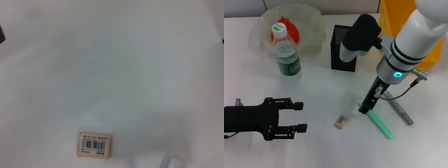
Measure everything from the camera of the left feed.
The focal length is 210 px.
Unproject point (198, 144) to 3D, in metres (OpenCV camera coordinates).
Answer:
(0.081, 0.058, 0.208)

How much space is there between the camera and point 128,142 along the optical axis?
213 millimetres

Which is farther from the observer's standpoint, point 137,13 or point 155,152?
point 137,13

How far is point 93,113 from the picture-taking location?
221mm

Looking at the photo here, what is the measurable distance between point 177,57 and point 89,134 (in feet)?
0.405

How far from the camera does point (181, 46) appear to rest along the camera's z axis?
231 millimetres

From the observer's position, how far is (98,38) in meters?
0.239

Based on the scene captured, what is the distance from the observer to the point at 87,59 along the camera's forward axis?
0.234m

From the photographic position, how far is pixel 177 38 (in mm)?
233

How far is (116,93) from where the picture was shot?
0.735 feet

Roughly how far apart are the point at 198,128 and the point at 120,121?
0.253 ft

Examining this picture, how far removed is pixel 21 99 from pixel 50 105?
3.3 cm

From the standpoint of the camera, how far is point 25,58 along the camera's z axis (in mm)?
239

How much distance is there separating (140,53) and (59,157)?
0.137 metres

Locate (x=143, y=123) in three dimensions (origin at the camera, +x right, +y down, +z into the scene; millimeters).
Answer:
(30, 40, 216)

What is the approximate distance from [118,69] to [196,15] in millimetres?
105

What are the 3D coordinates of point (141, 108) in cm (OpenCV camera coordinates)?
(2.8, 2.5, 21.9)

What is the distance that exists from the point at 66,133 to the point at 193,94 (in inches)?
5.38

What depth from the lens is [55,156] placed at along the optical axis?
0.215 m

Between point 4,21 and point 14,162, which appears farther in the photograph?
point 4,21
